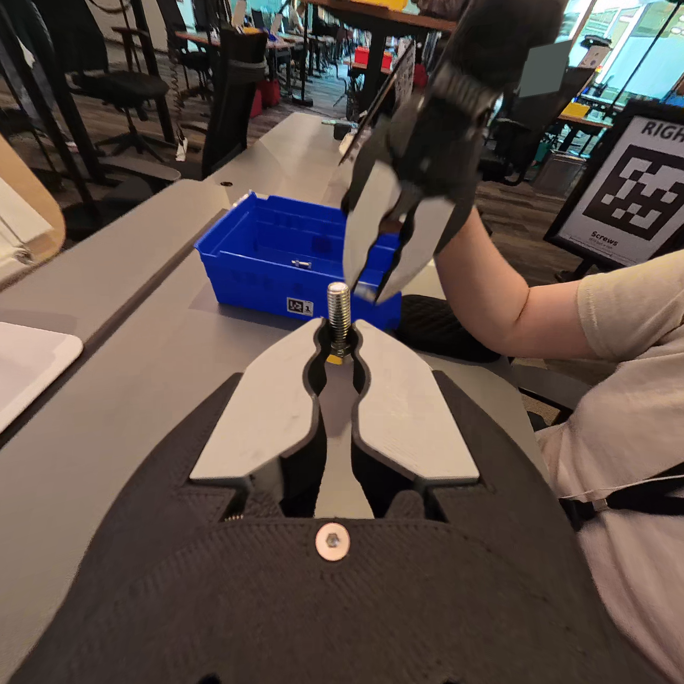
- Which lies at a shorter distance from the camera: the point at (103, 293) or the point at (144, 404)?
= point at (144, 404)
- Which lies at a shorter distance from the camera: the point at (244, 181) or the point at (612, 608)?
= point at (612, 608)
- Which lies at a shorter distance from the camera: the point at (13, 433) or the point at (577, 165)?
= point at (13, 433)
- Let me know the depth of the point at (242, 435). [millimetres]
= 73
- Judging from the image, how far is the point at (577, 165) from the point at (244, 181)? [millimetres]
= 4250
